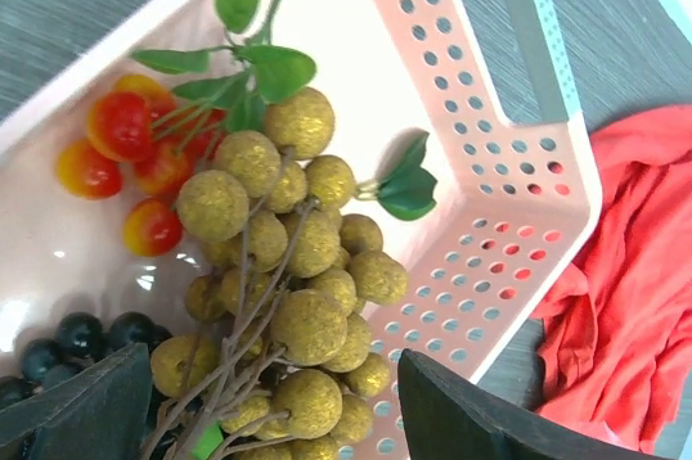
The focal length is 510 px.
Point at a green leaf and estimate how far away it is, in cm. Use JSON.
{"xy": [170, 62], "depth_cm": 17.9}
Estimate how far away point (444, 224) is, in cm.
32.2
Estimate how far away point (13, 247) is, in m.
0.20
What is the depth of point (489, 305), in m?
0.27
